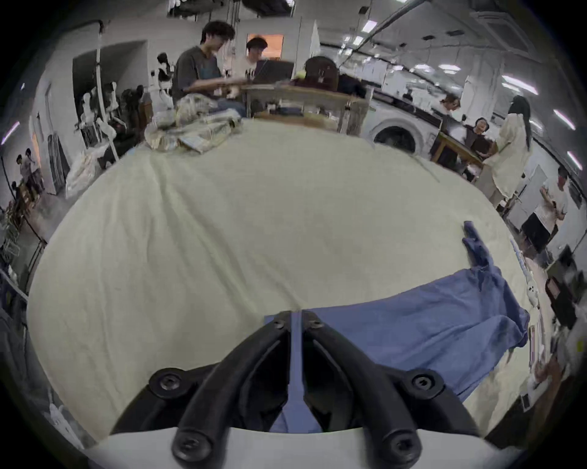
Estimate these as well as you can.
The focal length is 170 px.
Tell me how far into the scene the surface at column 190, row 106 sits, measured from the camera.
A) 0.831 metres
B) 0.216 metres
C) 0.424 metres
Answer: C) 0.424 metres
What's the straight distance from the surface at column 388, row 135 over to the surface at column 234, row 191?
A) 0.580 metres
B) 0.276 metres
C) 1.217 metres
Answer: C) 1.217 metres
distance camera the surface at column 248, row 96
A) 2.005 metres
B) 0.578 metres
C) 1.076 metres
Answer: C) 1.076 metres
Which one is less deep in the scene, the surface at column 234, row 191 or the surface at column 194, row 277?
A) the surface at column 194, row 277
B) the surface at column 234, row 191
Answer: A) the surface at column 194, row 277
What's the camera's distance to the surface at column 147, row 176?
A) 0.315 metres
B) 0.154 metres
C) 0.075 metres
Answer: A) 0.315 metres
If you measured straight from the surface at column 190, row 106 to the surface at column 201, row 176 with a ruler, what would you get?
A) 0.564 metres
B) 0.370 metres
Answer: B) 0.370 metres
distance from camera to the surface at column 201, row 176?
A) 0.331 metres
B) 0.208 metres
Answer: A) 0.331 metres
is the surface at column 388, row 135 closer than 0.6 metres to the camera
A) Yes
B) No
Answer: B) No
